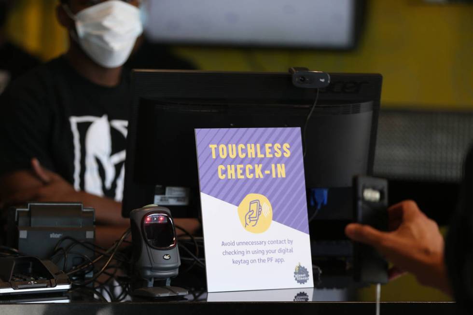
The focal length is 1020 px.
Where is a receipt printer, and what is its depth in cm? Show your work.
Location: (52, 231)
Edge pixels: (7, 226), (94, 236)
Apparent size = √((94 − 7)² + (236 − 226)²) = 88 px
True size ≈ 16.4 cm
Depth = focal length × true size ÷ apparent size = 1020 × 16.4 ÷ 88 = 190.1 cm
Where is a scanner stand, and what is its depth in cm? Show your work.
Location: (159, 289)
Edge pixels: (133, 291), (187, 290)
Apparent size = √((187 − 133)² + (291 − 290)²) = 54 px
True size ≈ 9.0 cm
Depth = focal length × true size ÷ apparent size = 1020 × 9.0 ÷ 54 = 170.0 cm
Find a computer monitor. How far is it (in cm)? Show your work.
Location: (249, 108)
Edge pixels: (128, 133), (375, 135)
Apparent size = √((375 − 128)² + (135 − 133)²) = 247 px
True size ≈ 47.7 cm
Depth = focal length × true size ÷ apparent size = 1020 × 47.7 ÷ 247 = 197.0 cm
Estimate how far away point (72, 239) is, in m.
1.91
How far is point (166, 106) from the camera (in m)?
1.93
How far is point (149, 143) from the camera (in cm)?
194.9
